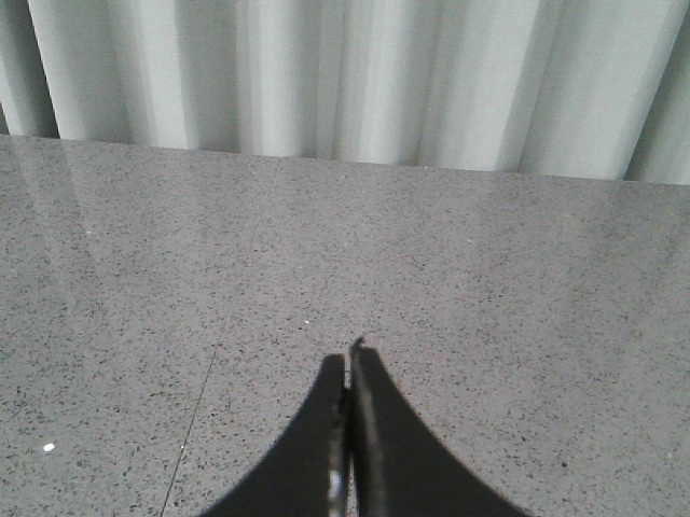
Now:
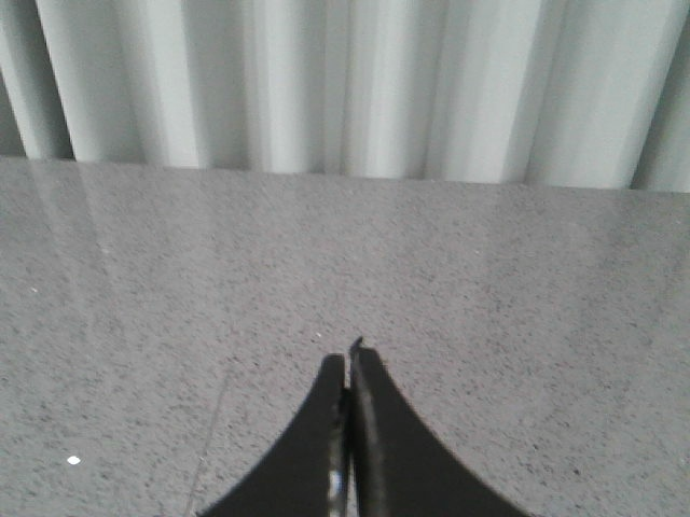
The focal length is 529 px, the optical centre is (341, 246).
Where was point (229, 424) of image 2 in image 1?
[211, 413]
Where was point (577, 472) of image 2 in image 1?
[564, 465]
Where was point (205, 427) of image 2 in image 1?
[187, 415]
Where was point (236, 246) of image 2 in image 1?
[224, 229]
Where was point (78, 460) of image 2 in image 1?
[53, 447]
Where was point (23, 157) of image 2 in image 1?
[5, 134]
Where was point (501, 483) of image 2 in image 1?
[488, 475]
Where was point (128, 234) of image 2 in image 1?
[112, 215]
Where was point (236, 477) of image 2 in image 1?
[218, 467]
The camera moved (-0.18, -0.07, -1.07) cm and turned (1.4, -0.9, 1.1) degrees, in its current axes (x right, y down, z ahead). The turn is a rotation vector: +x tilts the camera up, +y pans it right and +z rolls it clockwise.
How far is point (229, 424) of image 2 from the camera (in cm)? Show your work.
In image 1: (211, 413)
Lens distortion: small
Corrected for the turn = (211, 413) rotated by (-1.4, 0.9, -1.1) degrees = (222, 429)
Shift in x = 222 - 229 = -7 px, too small to triangulate
Depth by eye ≈ 35.9 cm
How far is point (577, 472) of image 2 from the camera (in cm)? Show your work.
In image 1: (564, 465)
Lens distortion: small
Corrected for the turn = (564, 465) rotated by (-1.4, 0.9, -1.1) degrees = (581, 477)
Shift in y = 477 - 472 = 5 px, too small to triangulate
Depth by eye ≈ 33.9 cm
